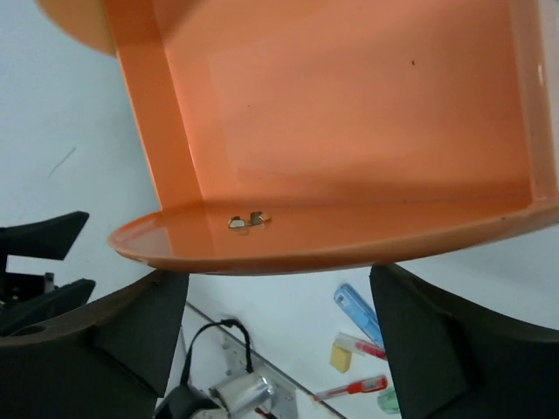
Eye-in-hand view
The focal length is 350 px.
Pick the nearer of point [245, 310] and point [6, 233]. Point [6, 233].
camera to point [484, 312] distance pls Around 3.3 inches.
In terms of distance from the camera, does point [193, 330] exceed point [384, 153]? Yes.
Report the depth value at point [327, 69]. Around 6.4 inches.
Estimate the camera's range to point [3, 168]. Around 24.1 inches.
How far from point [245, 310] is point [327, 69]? Around 19.0 inches.
